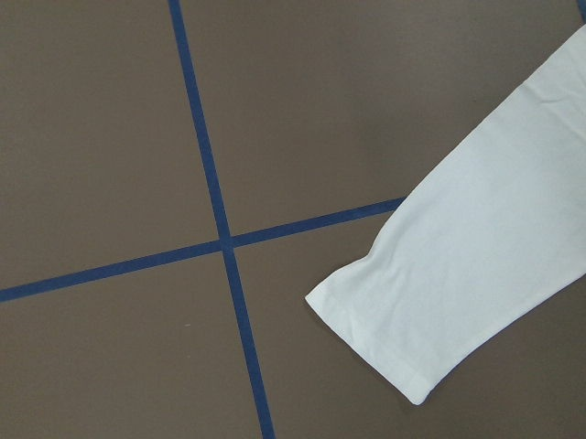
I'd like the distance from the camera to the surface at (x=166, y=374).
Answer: 35.0 cm
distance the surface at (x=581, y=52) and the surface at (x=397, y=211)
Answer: 25.2 cm
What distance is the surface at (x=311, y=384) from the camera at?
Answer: 35.9 cm
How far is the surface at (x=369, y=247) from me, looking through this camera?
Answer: 37.8 cm
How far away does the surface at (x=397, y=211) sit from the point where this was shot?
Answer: 38.1 cm
